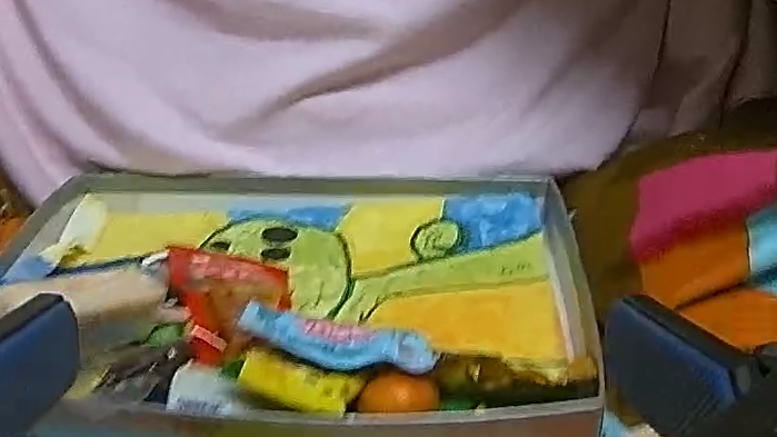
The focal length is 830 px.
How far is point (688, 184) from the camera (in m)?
0.425
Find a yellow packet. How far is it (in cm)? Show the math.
Location: (298, 383)
Opposite edges: (240, 369), (351, 401)
Size in the image = √((351 − 240)² + (401 − 369)²) = 116 px
Physical size ≈ 5.2 cm
Depth = focal length × physical size / size in the image = 830 × 5.2 / 116 = 37.2 cm
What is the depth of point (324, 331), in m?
0.376
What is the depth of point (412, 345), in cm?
37.5
